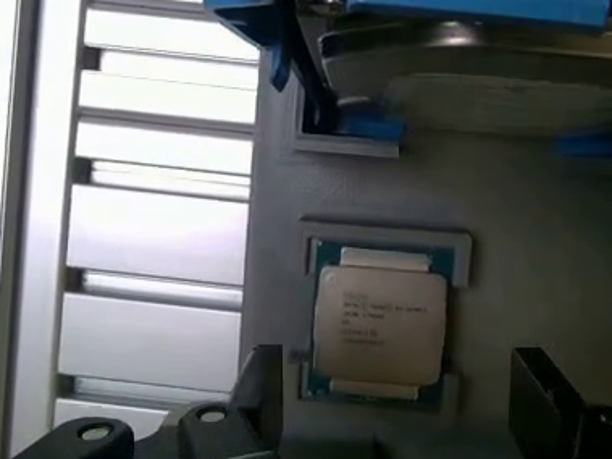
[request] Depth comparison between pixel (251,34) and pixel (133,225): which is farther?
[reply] pixel (133,225)
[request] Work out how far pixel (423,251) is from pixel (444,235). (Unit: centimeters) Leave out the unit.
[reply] 0.9
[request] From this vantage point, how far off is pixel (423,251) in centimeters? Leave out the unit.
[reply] 20.5
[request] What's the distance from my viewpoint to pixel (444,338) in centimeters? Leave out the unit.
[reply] 21.8
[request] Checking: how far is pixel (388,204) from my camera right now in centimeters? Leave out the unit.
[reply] 21.4
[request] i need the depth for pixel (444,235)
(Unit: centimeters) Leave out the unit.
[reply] 20.4
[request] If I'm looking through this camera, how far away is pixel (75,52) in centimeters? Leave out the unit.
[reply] 22.1
